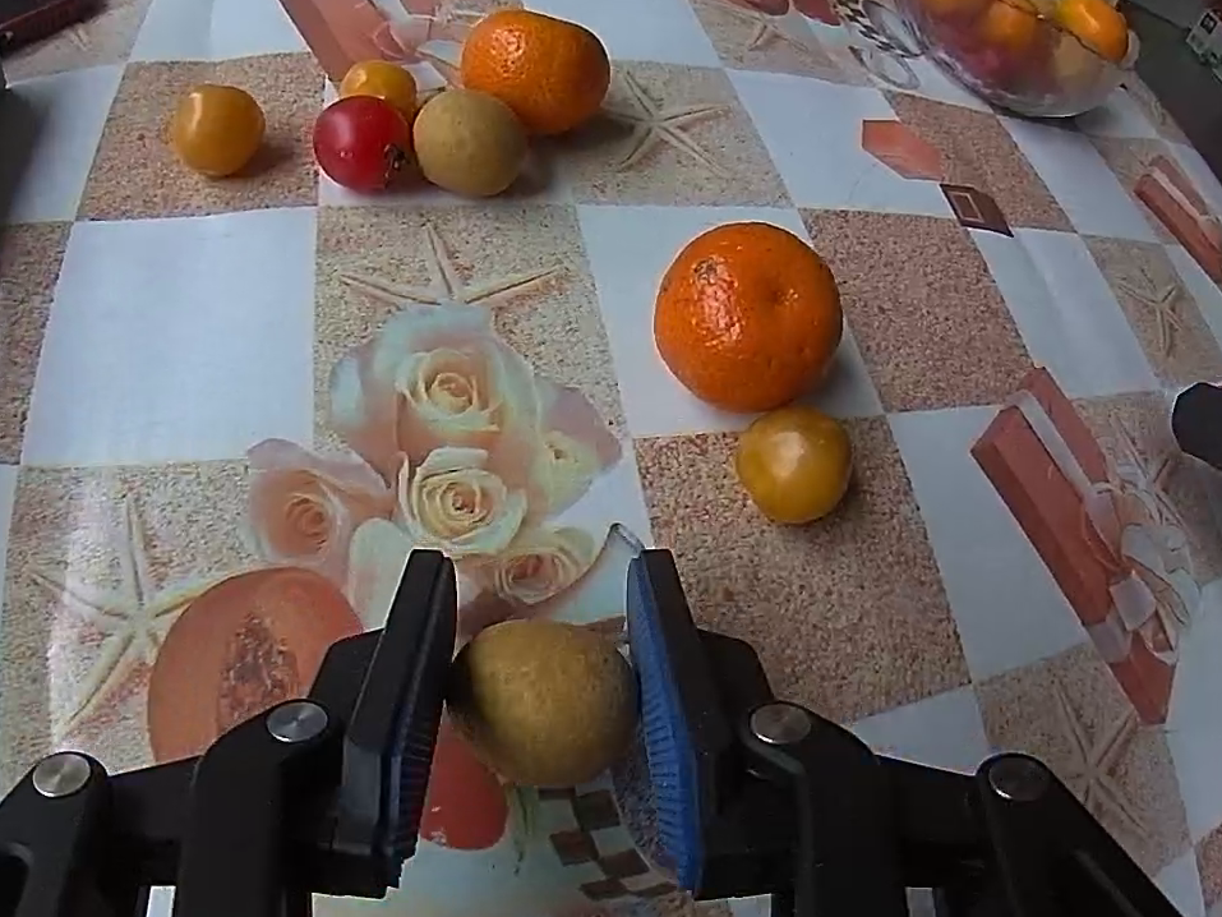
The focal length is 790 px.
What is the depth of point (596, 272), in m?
0.183
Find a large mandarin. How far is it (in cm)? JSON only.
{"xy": [747, 316], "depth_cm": 14.6}
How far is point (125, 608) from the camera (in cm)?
12.3
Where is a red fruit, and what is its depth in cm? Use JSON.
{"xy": [364, 143], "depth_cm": 17.2}
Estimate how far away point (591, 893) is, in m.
0.111
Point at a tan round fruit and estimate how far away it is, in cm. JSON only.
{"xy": [544, 703], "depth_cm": 10.0}
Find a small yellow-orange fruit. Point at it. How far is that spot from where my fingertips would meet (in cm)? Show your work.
Where the fingertips would meet: pixel (540, 577), depth ≈ 13.1 cm
Small yellow-orange fruit: pixel (793, 464), depth ≈ 14.3 cm
Ahead = object depth − fingertip depth = 14.3 − 13.1 = 1.2 cm
Right of the fingertips ≈ 4.8 cm
Down from the fingertips ≈ -1.7 cm
Straight-line distance = √(ahead² + right² + down²) = √(1.2² + 4.8² + (-1.7)²) = 5.2 cm
